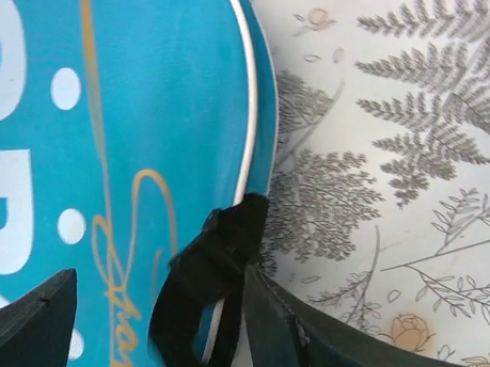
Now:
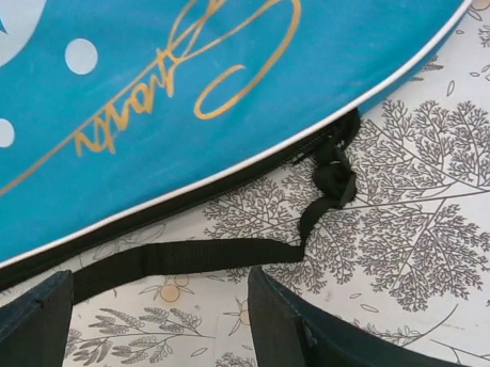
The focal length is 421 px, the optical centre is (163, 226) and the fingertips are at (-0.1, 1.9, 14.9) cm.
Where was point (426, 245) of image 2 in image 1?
[310, 197]
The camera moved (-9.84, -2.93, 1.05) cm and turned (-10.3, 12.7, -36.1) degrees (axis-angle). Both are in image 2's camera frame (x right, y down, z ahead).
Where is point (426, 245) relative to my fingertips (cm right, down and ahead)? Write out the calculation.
In image 1: (310, 197)
Lens distortion: small
Without the rotation = (310, 197) rotated by (10.3, -12.7, 36.1) degrees = (230, 189)
Parallax in x = 230 - 426 = -196 px
Pixels from centre = 230 - 163 = 67 px
Depth = (focal length * move right - pixels from centre * move ahead) / parallax = (421 * (-9.84) - 67 * 1.05) / (-196) = (-4142.64 - 70.35) / (-196) = -4212.99 / (-196) = 21.5 cm
Right of the camera: about 13.6 cm
Down from the camera: about 1.0 cm
Offset = (right, down, depth) - fingertips = (13.6, 1.0, 21.5) - (-0.1, 1.9, 14.9) = (13.7, -0.9, 6.6) cm
Between the fingers? no
